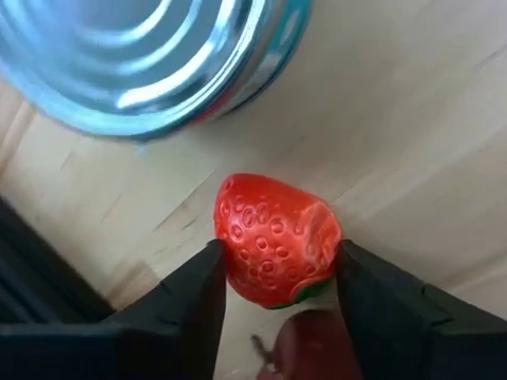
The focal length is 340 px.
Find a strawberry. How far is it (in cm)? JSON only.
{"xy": [276, 253], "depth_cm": 9.7}
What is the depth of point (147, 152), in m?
0.123
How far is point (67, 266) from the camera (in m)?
0.156
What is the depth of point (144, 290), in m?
0.151
